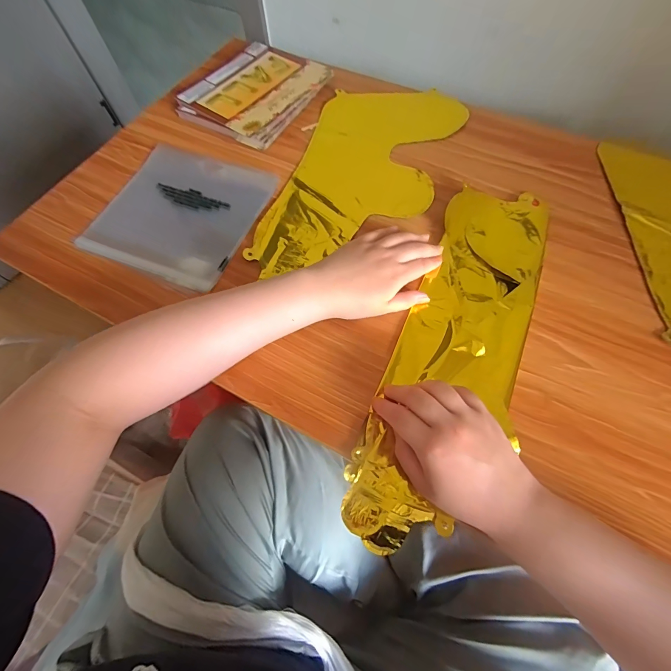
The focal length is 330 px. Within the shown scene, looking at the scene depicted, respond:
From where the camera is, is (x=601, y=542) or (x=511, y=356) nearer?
(x=601, y=542)

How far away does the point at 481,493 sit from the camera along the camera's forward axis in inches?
10.10

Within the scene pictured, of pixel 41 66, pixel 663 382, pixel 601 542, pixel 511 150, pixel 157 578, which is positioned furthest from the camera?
pixel 41 66

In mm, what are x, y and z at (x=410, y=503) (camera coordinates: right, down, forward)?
(67, 151, 300)

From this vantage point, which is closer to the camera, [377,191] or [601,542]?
[601,542]

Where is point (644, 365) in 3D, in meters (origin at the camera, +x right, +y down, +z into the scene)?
(0.317, 0.030, 0.344)

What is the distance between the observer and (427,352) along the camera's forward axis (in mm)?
354

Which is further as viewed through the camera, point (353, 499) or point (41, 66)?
point (41, 66)

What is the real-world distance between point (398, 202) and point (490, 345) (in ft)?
0.750

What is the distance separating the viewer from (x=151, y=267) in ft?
1.470

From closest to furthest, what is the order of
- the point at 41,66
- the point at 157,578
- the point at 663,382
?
the point at 663,382, the point at 157,578, the point at 41,66

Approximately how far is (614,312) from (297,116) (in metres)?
0.507

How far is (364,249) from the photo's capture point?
0.353 meters

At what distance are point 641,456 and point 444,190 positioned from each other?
36.2 cm

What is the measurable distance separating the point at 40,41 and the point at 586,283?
67.36 inches

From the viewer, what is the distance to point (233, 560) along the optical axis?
0.420 meters

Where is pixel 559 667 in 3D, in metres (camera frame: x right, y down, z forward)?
(0.229, 0.340, 0.343)

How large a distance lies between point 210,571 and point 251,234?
1.380 feet

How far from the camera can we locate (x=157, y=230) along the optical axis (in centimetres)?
44.2

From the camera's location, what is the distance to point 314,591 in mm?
522

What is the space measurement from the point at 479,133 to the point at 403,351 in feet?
1.277

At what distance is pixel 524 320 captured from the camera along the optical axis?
0.364 metres

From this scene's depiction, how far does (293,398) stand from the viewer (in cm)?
34.5
